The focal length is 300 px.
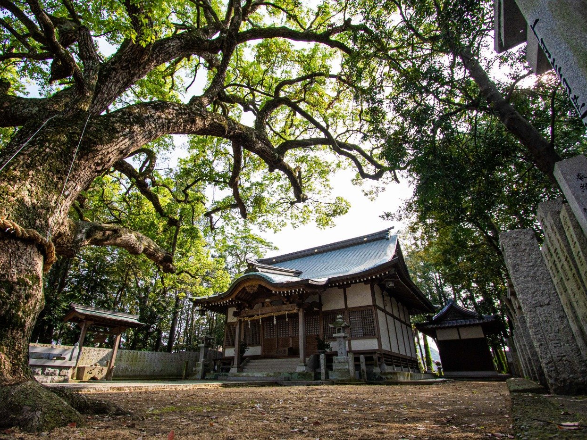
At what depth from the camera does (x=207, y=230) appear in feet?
45.3

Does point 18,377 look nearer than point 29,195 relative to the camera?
Yes

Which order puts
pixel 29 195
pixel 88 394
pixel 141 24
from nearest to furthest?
1. pixel 29 195
2. pixel 141 24
3. pixel 88 394

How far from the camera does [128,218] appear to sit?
10420 millimetres

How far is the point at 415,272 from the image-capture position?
30.0 meters

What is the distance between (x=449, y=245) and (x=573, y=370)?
38.7 ft

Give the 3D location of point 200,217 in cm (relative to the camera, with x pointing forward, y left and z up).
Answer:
(1259, 396, 12)

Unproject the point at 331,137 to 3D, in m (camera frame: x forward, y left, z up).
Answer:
(8.57, -1.07, 2.34)

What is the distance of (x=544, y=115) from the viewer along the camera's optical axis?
20.7 feet

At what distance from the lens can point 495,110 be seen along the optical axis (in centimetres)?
514

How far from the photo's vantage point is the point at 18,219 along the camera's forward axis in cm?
260

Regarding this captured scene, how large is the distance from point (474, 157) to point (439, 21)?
2743 millimetres

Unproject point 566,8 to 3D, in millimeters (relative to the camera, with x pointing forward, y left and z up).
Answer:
(2387, -2077, 1610)

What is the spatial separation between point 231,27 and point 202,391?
770cm

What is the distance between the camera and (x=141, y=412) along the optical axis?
3.04 metres

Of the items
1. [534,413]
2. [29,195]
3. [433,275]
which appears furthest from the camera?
[433,275]

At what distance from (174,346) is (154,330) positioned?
23.4 ft

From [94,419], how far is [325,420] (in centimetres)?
203

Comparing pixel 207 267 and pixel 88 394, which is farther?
pixel 207 267

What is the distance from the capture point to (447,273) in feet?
52.5

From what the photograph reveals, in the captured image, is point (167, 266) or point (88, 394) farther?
point (167, 266)

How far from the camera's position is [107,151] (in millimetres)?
3552

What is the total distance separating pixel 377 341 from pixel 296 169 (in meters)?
6.96
